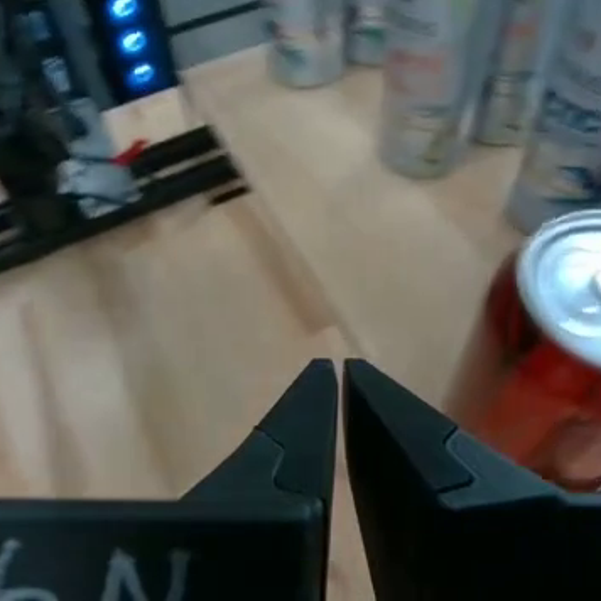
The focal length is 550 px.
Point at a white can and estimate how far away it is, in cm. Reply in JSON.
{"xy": [304, 26], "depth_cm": 36.6}
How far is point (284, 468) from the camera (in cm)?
6.4
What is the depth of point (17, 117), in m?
0.414
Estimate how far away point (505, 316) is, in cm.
15.0
